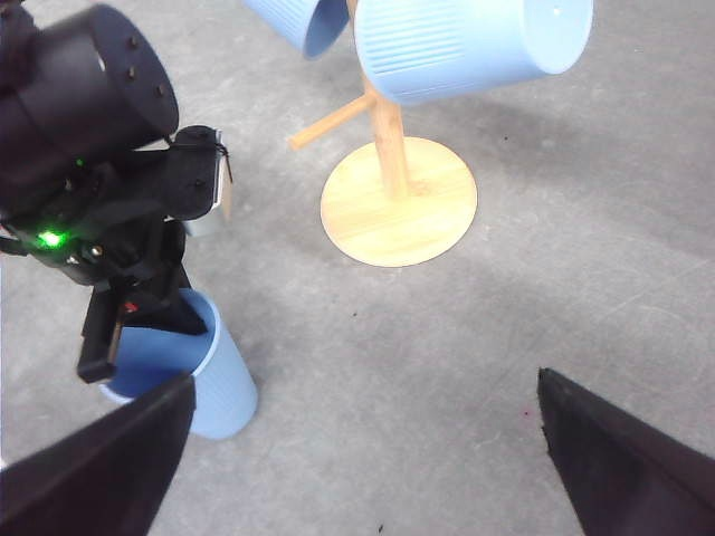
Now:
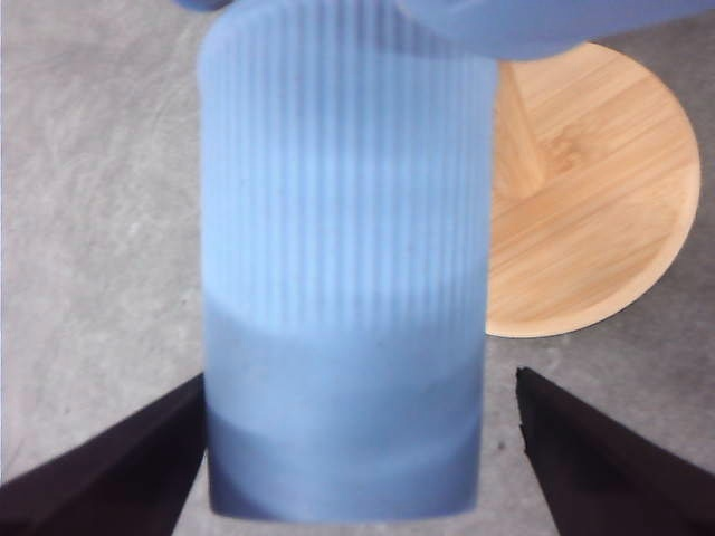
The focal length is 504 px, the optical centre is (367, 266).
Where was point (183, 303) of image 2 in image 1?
hidden
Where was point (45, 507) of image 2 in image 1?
on the gripper
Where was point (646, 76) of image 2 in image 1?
[464, 167]
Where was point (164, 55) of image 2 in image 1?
[212, 86]
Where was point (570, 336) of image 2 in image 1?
[401, 268]
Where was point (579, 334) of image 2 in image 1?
[406, 268]
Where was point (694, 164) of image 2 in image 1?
[472, 206]
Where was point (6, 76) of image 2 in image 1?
hidden
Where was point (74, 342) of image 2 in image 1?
hidden
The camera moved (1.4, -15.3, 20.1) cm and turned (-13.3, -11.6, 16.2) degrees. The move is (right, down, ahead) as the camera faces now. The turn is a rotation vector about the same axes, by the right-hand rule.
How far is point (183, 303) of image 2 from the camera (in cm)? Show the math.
Match in image 1: hidden, so can't triangulate
Depth by eye ≈ 33.1 cm
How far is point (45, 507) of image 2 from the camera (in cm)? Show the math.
Match in image 1: it moves with the camera, so can't triangulate
Depth by eye ≈ 6.9 cm
